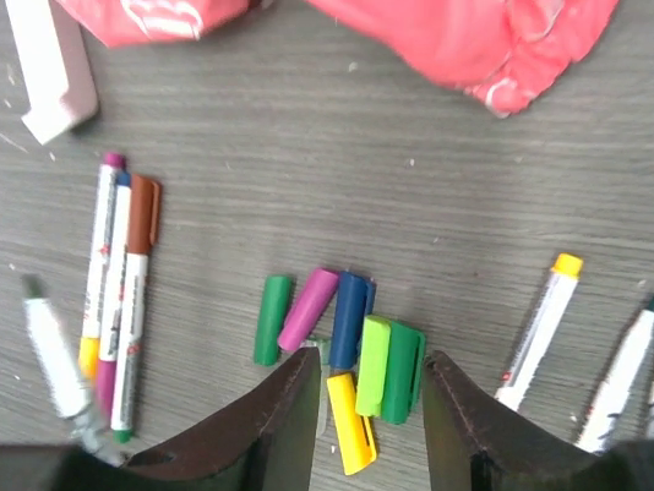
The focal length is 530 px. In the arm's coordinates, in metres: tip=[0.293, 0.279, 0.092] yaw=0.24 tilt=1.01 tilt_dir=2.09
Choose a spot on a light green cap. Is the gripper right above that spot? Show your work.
Light green cap: at (374, 366)
Going straight down, the gripper lands at: (441, 354)
Gap right in the image: about -0.026 m
Gap up in the image: about -0.005 m
Image right, in the arm's axes = (cos(yaw), sin(yaw)) = (cos(0.24), sin(0.24)) = (0.971, 0.238)
Image up, in the arm's axes = (-sin(yaw), cos(yaw)) = (-0.238, 0.971)
Move = gap right * image right + gap up * image up = -0.026 * (0.971, 0.238) + (-0.005) * (-0.238, 0.971) = (-0.024, -0.011) m
Goal = tip + move = (0.293, 0.279) + (-0.024, -0.011) = (0.269, 0.268) m
Length of the move = sqrt((-0.024)^2 + (-0.011)^2) = 0.026 m
Lined up (within 0.02 m)? 0.026 >= 0.02, so no
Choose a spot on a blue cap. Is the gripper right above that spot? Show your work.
Blue cap: at (352, 318)
Going straight down, the gripper lands at: (441, 354)
Gap right in the image: about -0.036 m
Gap up in the image: about 0.015 m
Image right, in the arm's axes = (cos(yaw), sin(yaw)) = (cos(0.24), sin(0.24)) = (0.971, 0.238)
Image up, in the arm's axes = (-sin(yaw), cos(yaw)) = (-0.238, 0.971)
Move = gap right * image right + gap up * image up = -0.036 * (0.971, 0.238) + 0.015 * (-0.238, 0.971) = (-0.039, 0.006) m
Goal = tip + move = (0.293, 0.279) + (-0.039, 0.006) = (0.254, 0.285) m
Length of the move = sqrt((-0.039)^2 + 0.006^2) = 0.039 m
Lined up (within 0.02 m)? 0.039 >= 0.02, so no
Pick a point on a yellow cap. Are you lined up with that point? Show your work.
Yellow cap: at (352, 424)
Going straight down, the gripper lands at: (441, 354)
Gap right in the image: about -0.037 m
Gap up in the image: about -0.029 m
Image right, in the arm's axes = (cos(yaw), sin(yaw)) = (cos(0.24), sin(0.24)) = (0.971, 0.238)
Image up, in the arm's axes = (-sin(yaw), cos(yaw)) = (-0.238, 0.971)
Move = gap right * image right + gap up * image up = -0.037 * (0.971, 0.238) + (-0.029) * (-0.238, 0.971) = (-0.029, -0.037) m
Goal = tip + move = (0.293, 0.279) + (-0.029, -0.037) = (0.264, 0.242) m
Length of the move = sqrt((-0.029)^2 + (-0.037)^2) = 0.047 m
Lined up (within 0.02 m)? 0.047 >= 0.02, so no
